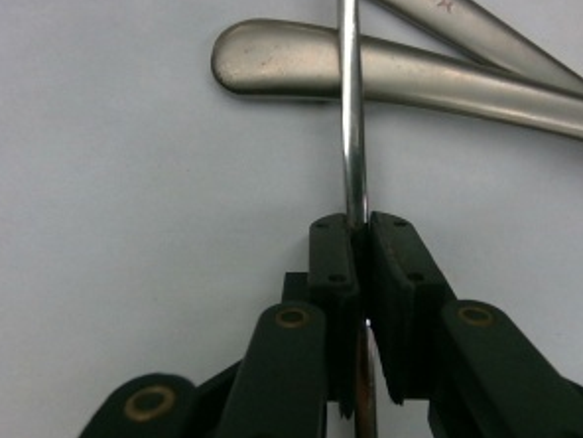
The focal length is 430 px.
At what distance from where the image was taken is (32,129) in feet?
0.354

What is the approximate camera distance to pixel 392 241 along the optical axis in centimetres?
8.3

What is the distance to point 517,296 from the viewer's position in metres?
0.110

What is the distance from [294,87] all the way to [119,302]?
6.9 cm

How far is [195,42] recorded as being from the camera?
10.6 centimetres

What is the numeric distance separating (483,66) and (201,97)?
70 millimetres

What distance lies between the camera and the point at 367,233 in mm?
96

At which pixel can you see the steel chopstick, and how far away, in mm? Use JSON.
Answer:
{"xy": [351, 109], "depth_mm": 103}

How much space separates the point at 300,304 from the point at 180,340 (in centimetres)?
5.4

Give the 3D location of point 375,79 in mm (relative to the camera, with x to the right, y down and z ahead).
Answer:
(20, -33, 102)

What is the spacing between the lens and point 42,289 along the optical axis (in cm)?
11.0

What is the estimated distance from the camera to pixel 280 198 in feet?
0.357

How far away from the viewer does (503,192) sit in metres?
0.108

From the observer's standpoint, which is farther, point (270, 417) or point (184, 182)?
point (184, 182)

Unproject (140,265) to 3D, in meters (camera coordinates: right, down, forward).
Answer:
(-0.037, 0.012, 0.110)

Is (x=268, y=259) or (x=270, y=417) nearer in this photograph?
(x=270, y=417)

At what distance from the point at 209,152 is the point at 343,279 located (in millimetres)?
52
